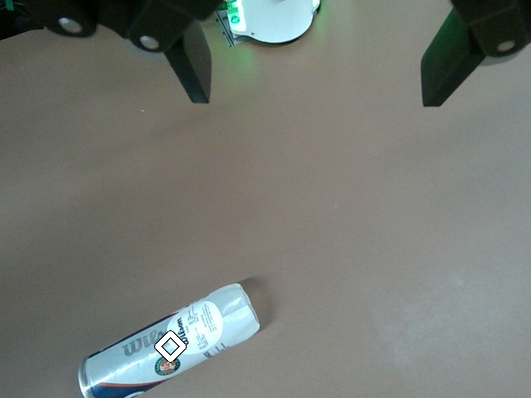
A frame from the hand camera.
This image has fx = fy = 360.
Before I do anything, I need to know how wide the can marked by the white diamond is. 0.069 m.
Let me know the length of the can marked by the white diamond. 0.220 m.
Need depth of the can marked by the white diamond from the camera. 0.427 m.
